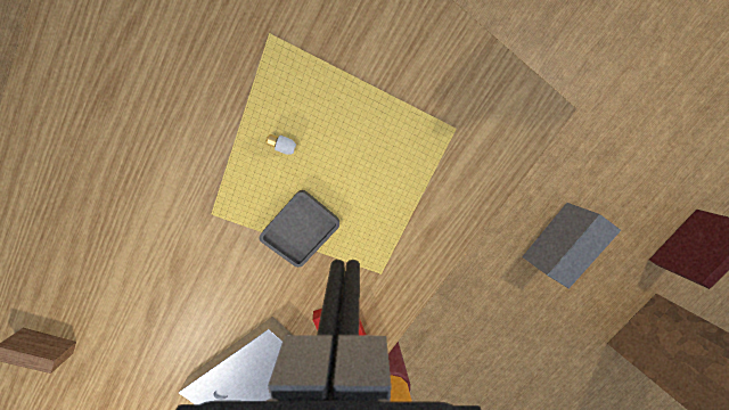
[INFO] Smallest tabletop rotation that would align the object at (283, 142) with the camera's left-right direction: 22°
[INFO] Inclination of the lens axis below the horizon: 72°
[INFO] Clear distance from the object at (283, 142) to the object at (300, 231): 54 mm
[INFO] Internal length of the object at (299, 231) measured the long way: 90 mm
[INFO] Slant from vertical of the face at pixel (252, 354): 90°
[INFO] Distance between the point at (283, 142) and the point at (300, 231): 134 mm
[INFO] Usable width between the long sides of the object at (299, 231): 69 mm
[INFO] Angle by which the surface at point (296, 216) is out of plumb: 90°
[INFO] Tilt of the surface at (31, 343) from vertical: 0°
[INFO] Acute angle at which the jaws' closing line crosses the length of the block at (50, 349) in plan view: 26°
